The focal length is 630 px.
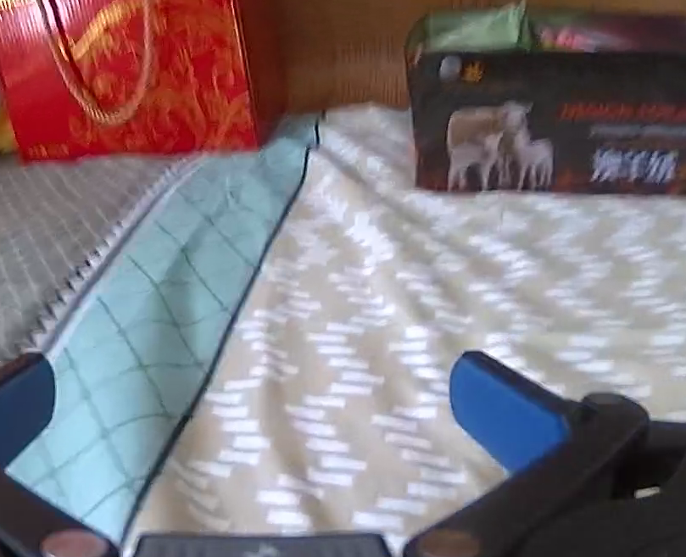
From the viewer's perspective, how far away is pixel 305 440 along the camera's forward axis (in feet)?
0.669

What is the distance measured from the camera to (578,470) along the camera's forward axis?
78 millimetres

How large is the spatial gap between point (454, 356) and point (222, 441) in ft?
0.290

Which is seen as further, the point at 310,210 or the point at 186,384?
the point at 310,210

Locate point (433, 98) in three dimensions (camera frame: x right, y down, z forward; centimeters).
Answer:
(4.7, -8.9, 30.7)

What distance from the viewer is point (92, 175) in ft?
1.290

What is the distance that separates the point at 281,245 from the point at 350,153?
10.7 cm

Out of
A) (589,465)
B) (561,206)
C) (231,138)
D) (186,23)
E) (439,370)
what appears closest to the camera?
(589,465)

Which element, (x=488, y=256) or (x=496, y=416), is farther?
(x=488, y=256)

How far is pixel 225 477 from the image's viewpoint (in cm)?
19.3

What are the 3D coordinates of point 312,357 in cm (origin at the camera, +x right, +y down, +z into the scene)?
(-1.1, 3.0, 23.6)

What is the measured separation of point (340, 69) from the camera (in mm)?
472

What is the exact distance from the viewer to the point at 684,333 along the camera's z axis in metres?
0.219

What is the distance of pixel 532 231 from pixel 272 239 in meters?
0.126

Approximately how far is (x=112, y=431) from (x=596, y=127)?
0.260 meters

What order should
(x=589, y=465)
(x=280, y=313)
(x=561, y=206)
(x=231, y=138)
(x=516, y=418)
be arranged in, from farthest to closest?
(x=231, y=138)
(x=561, y=206)
(x=280, y=313)
(x=516, y=418)
(x=589, y=465)

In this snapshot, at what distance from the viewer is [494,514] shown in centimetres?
6.9

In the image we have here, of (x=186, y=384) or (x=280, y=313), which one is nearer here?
(x=186, y=384)

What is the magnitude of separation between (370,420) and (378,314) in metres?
0.057

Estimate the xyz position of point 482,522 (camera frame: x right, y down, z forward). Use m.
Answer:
(0.017, 0.028, 0.068)

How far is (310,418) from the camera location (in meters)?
0.211

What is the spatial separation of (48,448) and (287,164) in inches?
9.25

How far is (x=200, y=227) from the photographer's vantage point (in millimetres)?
319
